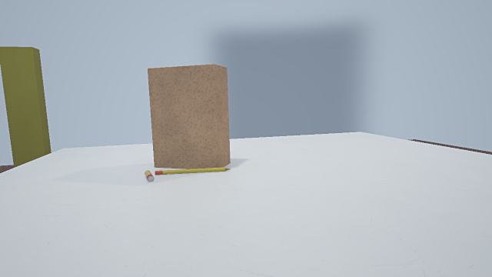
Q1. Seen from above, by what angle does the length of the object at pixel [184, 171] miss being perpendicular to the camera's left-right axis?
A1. 84°

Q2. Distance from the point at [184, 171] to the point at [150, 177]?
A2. 0.07 m

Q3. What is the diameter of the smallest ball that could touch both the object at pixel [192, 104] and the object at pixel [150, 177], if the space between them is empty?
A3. 0.06 m

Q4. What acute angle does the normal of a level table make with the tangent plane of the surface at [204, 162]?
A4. 0°

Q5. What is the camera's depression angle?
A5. 8°

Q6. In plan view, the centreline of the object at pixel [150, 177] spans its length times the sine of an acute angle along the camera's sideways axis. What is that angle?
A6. 25°

